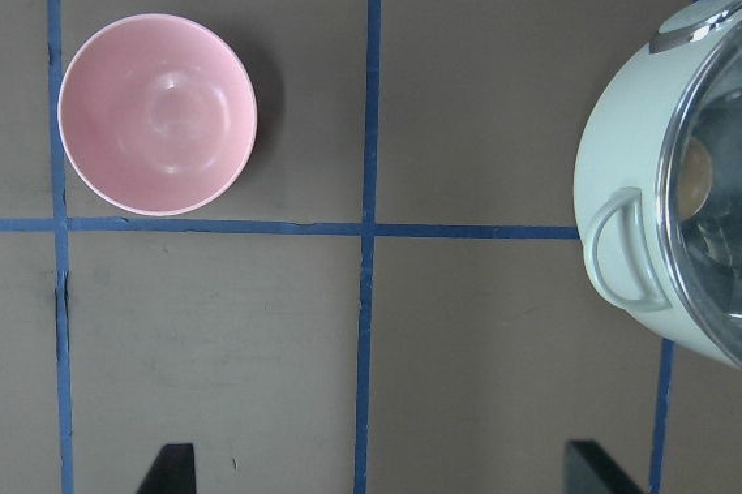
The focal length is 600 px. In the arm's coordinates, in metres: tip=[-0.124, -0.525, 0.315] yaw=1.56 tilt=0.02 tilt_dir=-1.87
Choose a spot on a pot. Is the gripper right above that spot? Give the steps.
Pot: at (659, 155)
Going straight down, the gripper lands at: (351, 272)
Offset right in the picture ≈ 0.174 m
Offset up in the picture ≈ 0.085 m
Picture right, in the arm's axes = (cos(yaw), sin(yaw)) = (cos(1.56), sin(1.56)) = (0.011, 1.000)
Picture up, in the arm's axes = (-sin(yaw), cos(yaw)) = (-1.000, 0.011)
Move = offset right × picture right + offset up × picture up = 0.174 × (0.011, 1.000) + 0.085 × (-1.000, 0.011) = (-0.083, 0.175) m
Target = tip + move = (-0.124, -0.525) + (-0.083, 0.175) = (-0.207, -0.350) m
Length of the move = √((-0.083)² + 0.175²) = 0.194 m
Lined up (within 0.02 m)? 0.194 ≥ 0.02, so no
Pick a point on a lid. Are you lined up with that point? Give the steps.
Lid: at (699, 177)
Going straight down, the gripper lands at: (351, 272)
Offset right in the picture ≈ 0.237 m
Offset up in the picture ≈ 0.072 m
Picture right, in the arm's axes = (cos(yaw), sin(yaw)) = (cos(1.56), sin(1.56)) = (0.011, 1.000)
Picture up, in the arm's axes = (-sin(yaw), cos(yaw)) = (-1.000, 0.011)
Move = offset right × picture right + offset up × picture up = 0.237 × (0.011, 1.000) + 0.072 × (-1.000, 0.011) = (-0.069, 0.238) m
Target = tip + move = (-0.124, -0.525) + (-0.069, 0.238) = (-0.193, -0.287) m
Length of the move = √((-0.069)² + 0.238²) = 0.248 m
Lined up (within 0.02 m)? 0.248 ≥ 0.02, so no
